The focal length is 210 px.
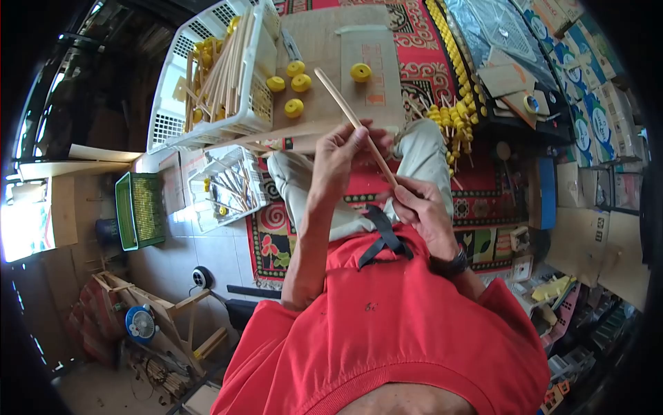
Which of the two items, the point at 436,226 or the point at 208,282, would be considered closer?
the point at 436,226

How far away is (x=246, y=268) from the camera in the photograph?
121.7cm

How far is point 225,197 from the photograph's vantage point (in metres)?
1.122

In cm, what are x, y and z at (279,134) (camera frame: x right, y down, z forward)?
(-12.9, -19.7, 47.9)

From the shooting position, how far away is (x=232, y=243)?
124.5cm

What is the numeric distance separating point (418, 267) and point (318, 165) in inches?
8.34

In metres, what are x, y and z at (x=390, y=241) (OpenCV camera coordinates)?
(0.121, 0.054, 0.431)

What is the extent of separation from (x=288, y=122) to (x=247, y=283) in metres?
1.092

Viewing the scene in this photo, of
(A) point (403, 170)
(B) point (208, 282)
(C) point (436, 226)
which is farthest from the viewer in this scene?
(B) point (208, 282)

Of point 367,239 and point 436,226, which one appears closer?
point 436,226

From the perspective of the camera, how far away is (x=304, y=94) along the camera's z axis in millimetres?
451

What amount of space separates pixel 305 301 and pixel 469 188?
989 millimetres

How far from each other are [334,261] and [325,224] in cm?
17.9

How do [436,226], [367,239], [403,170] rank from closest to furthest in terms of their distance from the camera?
[436,226] < [367,239] < [403,170]

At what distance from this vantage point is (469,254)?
95.2 centimetres

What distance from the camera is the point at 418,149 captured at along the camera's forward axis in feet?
1.753

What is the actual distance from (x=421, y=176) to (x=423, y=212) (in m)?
0.261

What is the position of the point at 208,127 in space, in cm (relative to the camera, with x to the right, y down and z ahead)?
(-23.4, -16.5, 32.8)

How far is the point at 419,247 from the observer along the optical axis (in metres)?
0.421

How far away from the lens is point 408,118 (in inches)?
37.56

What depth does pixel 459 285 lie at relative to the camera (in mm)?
301

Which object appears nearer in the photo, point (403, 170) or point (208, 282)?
point (403, 170)

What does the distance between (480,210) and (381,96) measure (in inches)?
34.13
